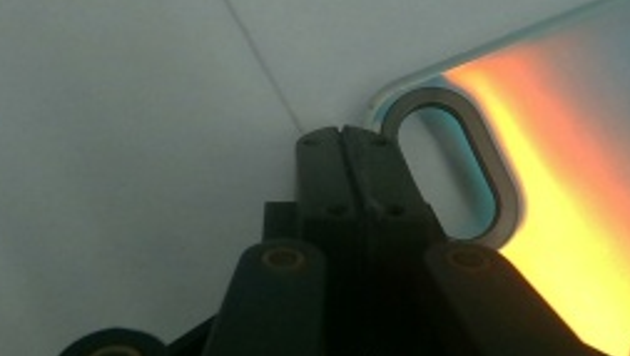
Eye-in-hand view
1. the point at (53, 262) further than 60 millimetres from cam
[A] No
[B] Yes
B
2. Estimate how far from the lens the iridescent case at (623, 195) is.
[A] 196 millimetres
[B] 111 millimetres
B
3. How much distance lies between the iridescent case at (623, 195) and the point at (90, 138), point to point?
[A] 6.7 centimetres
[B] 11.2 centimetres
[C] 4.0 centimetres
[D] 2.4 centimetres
B
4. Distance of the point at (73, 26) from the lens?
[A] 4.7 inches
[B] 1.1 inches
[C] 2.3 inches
A
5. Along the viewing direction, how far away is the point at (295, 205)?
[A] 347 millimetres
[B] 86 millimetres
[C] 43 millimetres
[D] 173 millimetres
B
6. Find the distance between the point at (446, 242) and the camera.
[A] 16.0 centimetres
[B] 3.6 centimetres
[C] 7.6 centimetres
C
